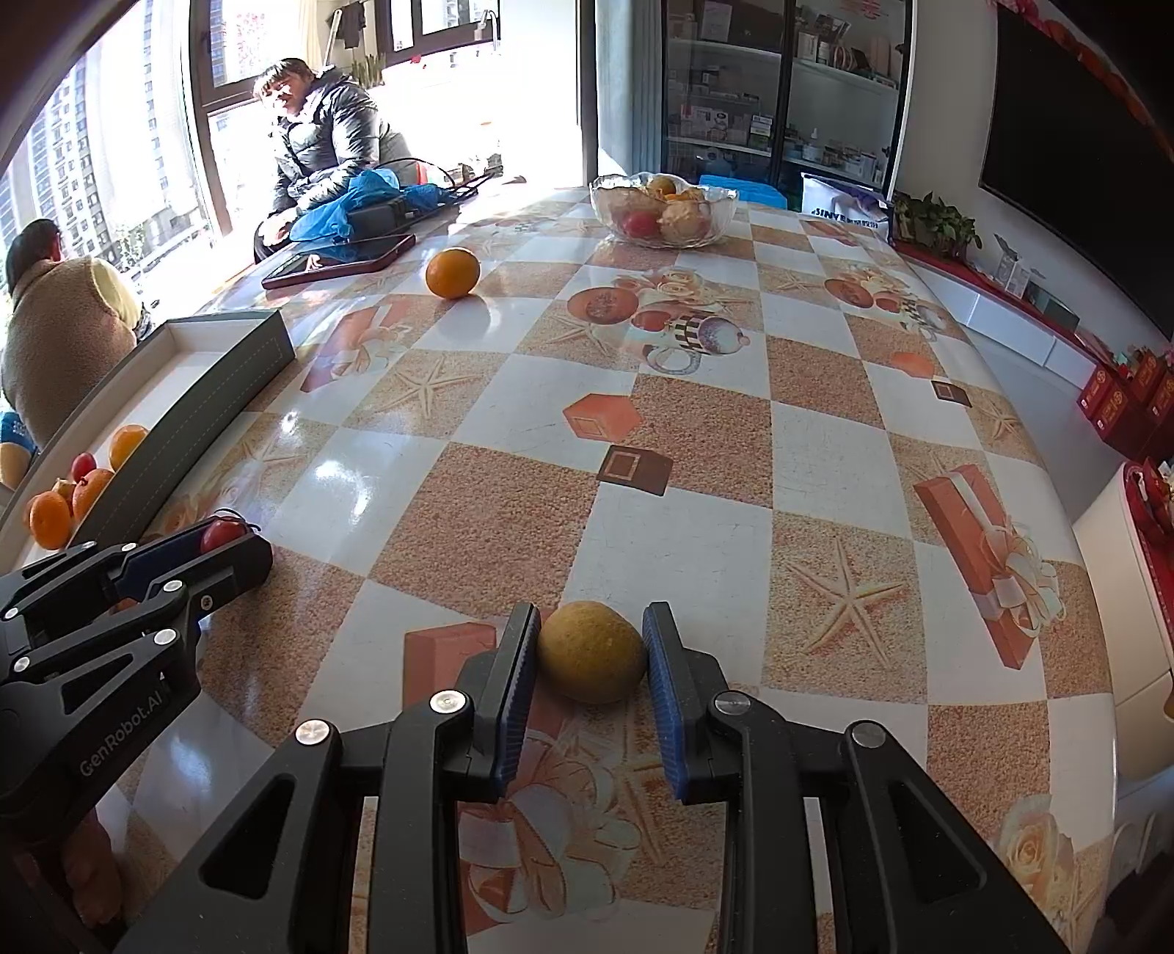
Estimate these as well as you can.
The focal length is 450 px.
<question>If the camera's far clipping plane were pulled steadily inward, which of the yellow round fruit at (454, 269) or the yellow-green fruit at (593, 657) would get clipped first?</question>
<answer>The yellow round fruit.</answer>
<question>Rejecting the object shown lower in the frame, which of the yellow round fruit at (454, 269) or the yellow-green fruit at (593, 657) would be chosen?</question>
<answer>The yellow round fruit.</answer>
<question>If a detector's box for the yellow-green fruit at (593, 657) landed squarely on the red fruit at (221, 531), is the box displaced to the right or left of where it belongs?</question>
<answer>Left.</answer>
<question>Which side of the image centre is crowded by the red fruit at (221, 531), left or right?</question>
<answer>Left.</answer>
